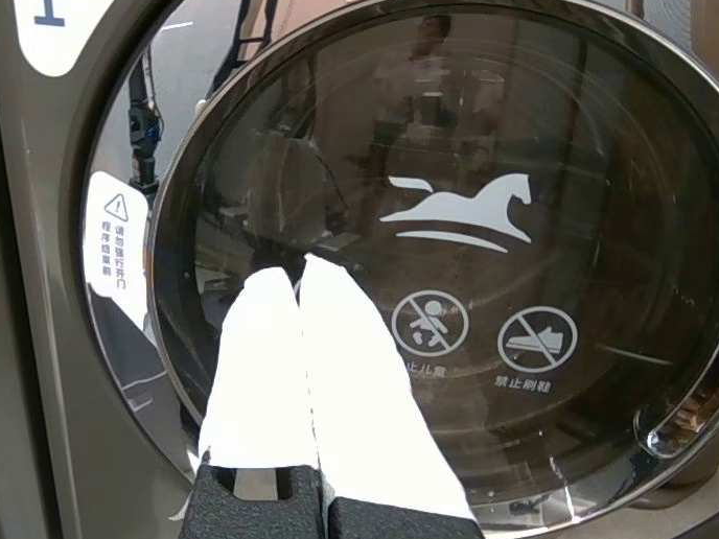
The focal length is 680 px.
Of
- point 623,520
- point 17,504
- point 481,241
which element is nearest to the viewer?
point 481,241

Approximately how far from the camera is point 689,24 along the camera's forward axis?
0.407 metres

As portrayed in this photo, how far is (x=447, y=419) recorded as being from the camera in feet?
1.747

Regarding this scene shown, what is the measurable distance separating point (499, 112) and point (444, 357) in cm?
17.5

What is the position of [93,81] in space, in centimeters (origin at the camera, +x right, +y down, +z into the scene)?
(-17.6, -12.5, 43.6)

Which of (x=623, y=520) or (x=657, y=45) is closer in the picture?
(x=657, y=45)

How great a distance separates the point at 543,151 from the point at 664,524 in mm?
318

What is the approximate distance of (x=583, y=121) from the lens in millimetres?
440

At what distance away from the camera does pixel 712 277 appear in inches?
18.96

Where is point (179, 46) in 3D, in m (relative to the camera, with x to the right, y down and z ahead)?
(-0.114, -0.140, 0.424)

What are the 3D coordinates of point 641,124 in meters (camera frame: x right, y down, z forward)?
(0.162, -0.084, 0.441)

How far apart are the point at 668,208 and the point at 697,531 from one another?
270mm

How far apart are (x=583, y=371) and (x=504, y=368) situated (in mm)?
54

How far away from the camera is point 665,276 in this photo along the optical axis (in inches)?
18.99

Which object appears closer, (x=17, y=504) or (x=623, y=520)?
(x=623, y=520)

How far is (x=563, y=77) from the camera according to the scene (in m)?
0.429

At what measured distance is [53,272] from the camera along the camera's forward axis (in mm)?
513

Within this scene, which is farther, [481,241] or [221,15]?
[481,241]

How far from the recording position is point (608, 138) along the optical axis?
0.445 m

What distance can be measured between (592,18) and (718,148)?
113 mm

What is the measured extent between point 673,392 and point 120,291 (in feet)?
1.334

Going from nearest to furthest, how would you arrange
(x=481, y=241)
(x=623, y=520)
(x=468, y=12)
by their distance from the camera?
(x=468, y=12) < (x=481, y=241) < (x=623, y=520)

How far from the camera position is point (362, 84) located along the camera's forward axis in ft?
1.423
